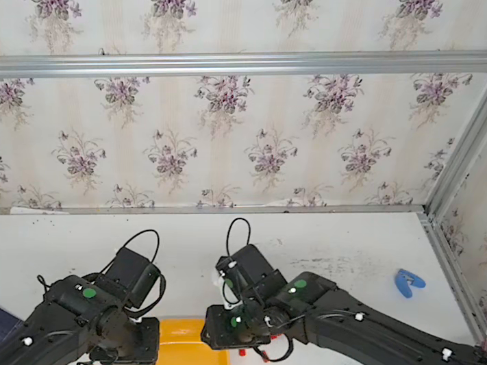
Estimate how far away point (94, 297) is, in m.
0.57
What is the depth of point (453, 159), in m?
1.16
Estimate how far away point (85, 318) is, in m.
0.55
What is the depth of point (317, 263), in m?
1.13
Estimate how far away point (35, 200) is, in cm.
124.1
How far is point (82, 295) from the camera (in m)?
0.57
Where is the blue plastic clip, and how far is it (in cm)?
(405, 280), 108.3 cm
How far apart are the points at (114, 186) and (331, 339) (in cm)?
76.7
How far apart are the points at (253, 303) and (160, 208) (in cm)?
60.8
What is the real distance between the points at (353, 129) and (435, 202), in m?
0.31
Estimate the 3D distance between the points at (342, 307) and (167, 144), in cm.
67.4
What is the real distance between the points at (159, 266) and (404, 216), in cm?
63.5
